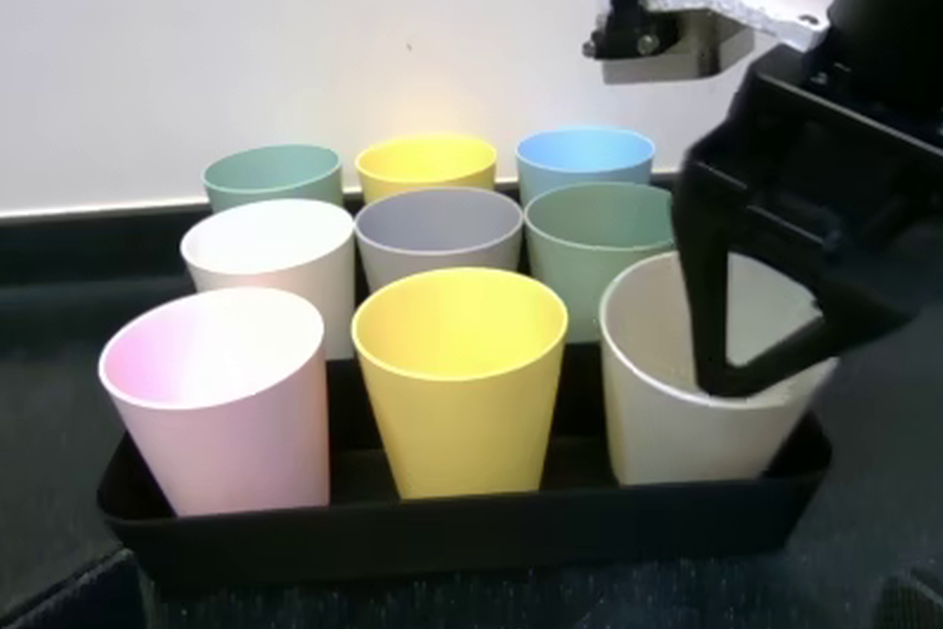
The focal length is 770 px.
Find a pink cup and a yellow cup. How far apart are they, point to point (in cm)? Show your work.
Pink cup: at (211, 365), depth: about 30.5 cm
Yellow cup: at (459, 329), depth: about 31.9 cm
Offset in the image plane: about 10.0 cm
Depth offset = 31.9 - 30.5 = 1.4 cm
Total distance = sqrt(offset in the image plane^2 + depth offset^2) = sqrt(10.0^2 + 1.4^2) = 10.1 cm
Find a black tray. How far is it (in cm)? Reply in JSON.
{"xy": [584, 521], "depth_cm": 27.9}
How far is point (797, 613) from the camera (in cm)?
27.1
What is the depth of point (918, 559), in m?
0.288
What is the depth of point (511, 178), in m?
0.505
